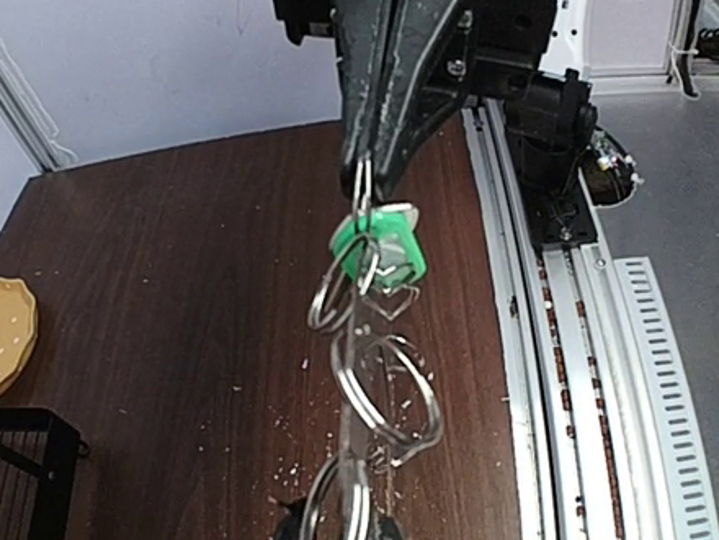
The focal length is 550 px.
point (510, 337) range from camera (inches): 19.1
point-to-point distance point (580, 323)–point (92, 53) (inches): 28.6
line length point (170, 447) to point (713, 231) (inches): 23.3
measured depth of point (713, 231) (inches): 20.0
